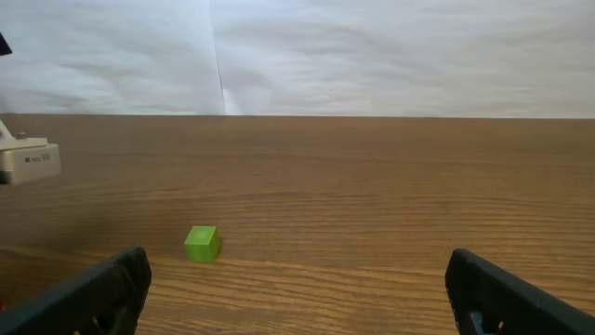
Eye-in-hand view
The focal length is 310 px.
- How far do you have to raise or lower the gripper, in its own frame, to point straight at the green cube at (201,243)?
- Down: 13.8 centimetres.
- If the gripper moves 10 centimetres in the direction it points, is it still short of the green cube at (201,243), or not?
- Yes.
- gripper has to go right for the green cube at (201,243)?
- No.
